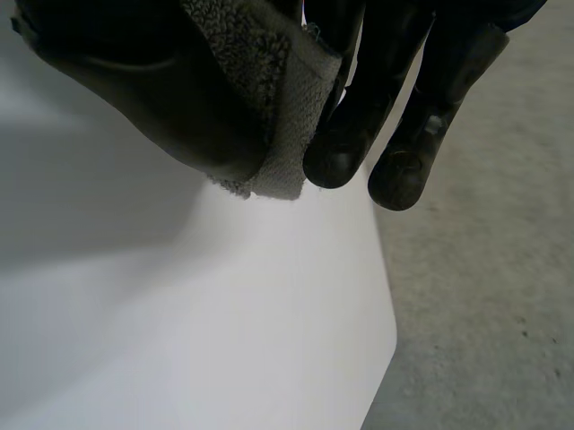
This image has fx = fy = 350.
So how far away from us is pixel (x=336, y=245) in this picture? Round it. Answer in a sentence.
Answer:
The camera's distance to pixel (x=336, y=245) comes out to 46 cm.
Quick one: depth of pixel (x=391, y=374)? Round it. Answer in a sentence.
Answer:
By my estimate, pixel (x=391, y=374) is 69 cm from the camera.
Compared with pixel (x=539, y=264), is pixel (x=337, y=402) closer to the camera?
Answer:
Yes.
